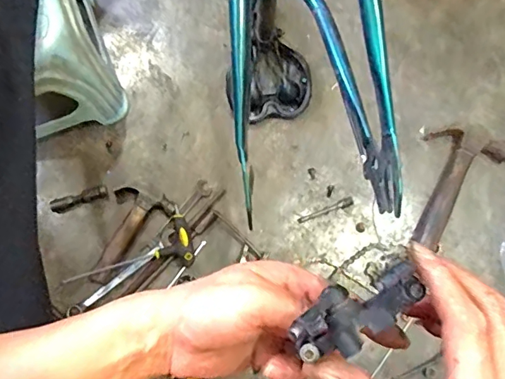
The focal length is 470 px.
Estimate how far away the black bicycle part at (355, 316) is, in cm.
28.5
